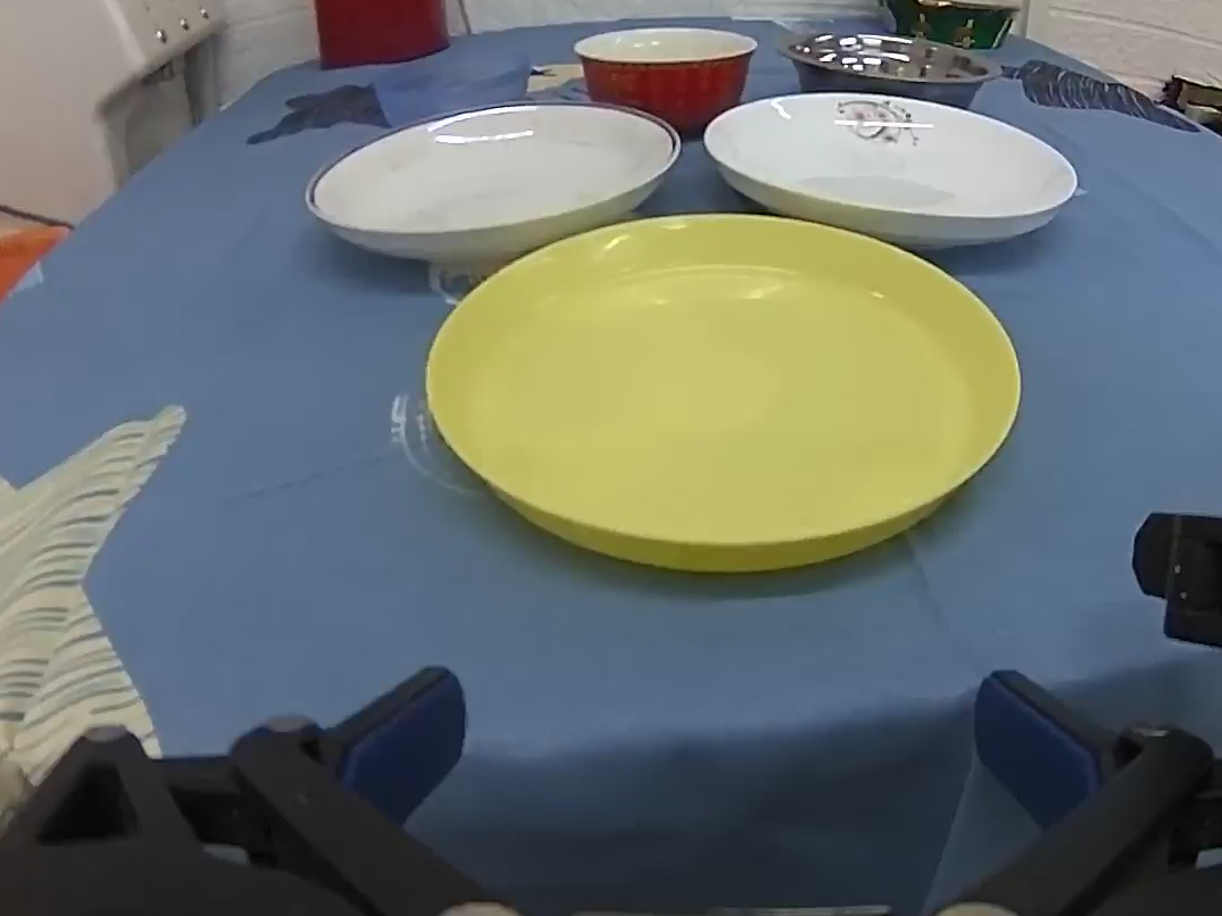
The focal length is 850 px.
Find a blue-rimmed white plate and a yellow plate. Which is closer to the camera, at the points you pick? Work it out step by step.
Blue-rimmed white plate: pixel (493, 176), depth ≈ 39.9 cm
Yellow plate: pixel (724, 390), depth ≈ 26.8 cm
Comparison: 26.8 < 39.9
Closer: yellow plate
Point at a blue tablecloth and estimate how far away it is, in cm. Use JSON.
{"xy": [251, 538], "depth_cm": 21.0}
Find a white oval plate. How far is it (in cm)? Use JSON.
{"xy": [889, 168], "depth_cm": 42.9}
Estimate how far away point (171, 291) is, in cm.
33.0
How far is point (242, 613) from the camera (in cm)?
19.0
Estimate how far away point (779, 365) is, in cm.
28.0
